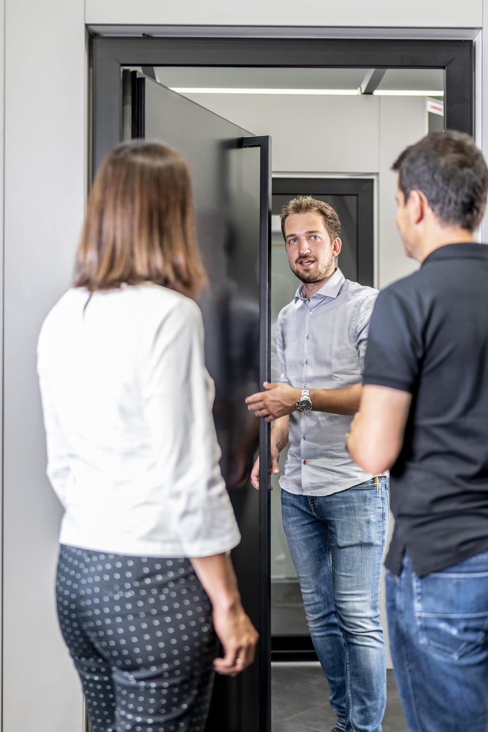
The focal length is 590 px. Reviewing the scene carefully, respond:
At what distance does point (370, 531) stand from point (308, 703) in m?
1.03

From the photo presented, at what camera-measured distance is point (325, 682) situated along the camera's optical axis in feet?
8.56

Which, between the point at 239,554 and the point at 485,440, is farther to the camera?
the point at 239,554

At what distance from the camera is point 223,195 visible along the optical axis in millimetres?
1745

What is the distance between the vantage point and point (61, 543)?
0.99m

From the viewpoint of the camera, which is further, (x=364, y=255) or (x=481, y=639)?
(x=364, y=255)

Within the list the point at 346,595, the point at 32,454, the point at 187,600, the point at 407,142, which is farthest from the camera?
the point at 407,142

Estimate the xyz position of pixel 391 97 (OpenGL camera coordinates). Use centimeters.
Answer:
(67, 122, -271)

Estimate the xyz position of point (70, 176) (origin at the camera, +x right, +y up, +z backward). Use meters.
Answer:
(-0.46, 0.50, -1.56)

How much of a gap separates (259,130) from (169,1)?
124cm

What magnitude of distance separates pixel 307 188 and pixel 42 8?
1.51 metres

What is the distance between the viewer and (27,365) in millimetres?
1569

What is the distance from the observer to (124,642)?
902 millimetres

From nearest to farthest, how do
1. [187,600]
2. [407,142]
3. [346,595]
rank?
[187,600], [346,595], [407,142]

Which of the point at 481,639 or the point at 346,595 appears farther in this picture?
the point at 346,595

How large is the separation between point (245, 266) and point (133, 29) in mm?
706

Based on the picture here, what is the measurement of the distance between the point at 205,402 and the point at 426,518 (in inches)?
16.6

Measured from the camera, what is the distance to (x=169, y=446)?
0.87 meters

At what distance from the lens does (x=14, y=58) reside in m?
1.55

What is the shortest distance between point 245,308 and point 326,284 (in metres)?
0.43

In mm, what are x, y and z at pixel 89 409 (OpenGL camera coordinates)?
(-238, -67, -915)

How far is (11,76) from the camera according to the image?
1548 mm

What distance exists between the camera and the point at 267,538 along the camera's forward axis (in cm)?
175
